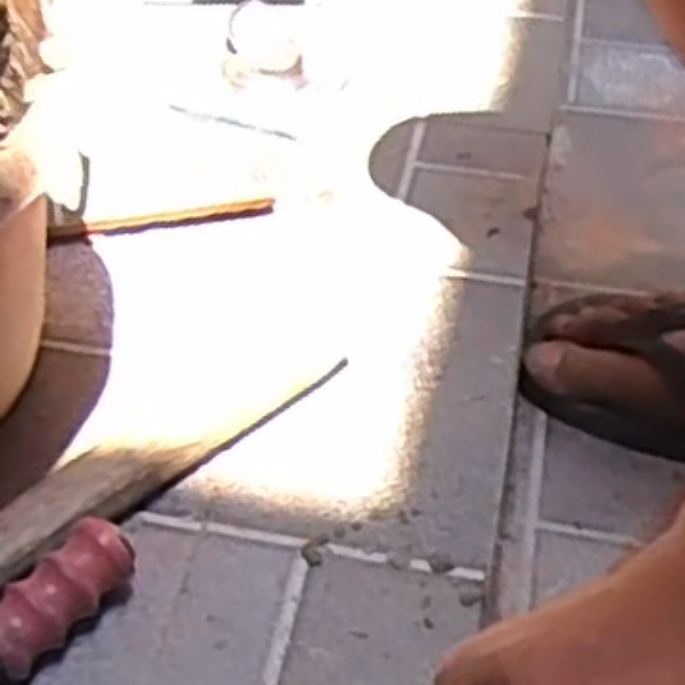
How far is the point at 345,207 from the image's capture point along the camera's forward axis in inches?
28.55

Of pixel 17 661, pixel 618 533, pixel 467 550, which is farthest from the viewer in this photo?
pixel 618 533

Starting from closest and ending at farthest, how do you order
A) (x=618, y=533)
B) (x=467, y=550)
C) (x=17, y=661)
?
1. (x=17, y=661)
2. (x=467, y=550)
3. (x=618, y=533)

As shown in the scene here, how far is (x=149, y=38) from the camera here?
853 mm

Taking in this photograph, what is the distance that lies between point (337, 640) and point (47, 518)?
13.5 cm

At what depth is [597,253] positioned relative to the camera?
0.80 metres

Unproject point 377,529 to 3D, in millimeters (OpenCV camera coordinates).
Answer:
(15, 84, 559)

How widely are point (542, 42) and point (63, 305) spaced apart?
42.2 cm

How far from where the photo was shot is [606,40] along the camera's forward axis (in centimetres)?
100.7

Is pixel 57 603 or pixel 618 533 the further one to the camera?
pixel 618 533

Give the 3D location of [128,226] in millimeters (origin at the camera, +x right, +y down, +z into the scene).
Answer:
(-122, -66, 700)

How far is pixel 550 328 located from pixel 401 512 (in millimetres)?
206

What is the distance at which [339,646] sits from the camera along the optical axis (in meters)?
0.52

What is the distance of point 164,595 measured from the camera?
532mm

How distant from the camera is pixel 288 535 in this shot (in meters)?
0.56

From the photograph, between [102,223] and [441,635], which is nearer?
[441,635]

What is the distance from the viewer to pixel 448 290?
0.68 meters

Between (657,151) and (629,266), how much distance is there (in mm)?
138

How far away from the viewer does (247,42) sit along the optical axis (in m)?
0.80

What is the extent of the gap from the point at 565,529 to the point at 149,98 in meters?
0.37

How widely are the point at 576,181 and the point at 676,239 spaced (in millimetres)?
78

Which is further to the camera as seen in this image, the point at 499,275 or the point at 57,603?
the point at 499,275

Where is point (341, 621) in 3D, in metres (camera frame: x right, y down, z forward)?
(-0.001, 0.118, 0.523)
